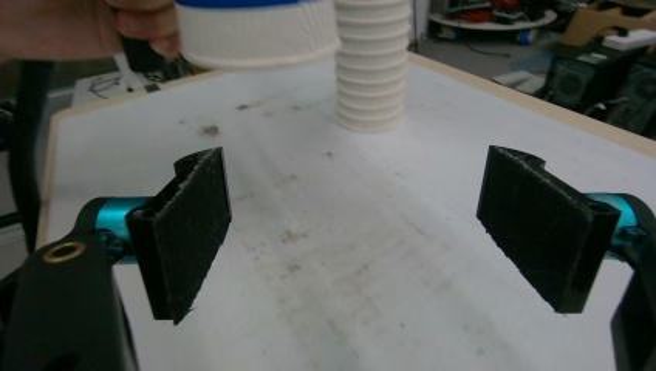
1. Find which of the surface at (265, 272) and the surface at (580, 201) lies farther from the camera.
the surface at (265, 272)
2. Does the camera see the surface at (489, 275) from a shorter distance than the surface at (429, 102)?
yes
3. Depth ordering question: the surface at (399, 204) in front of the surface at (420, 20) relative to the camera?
yes
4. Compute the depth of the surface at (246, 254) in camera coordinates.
25.4 cm
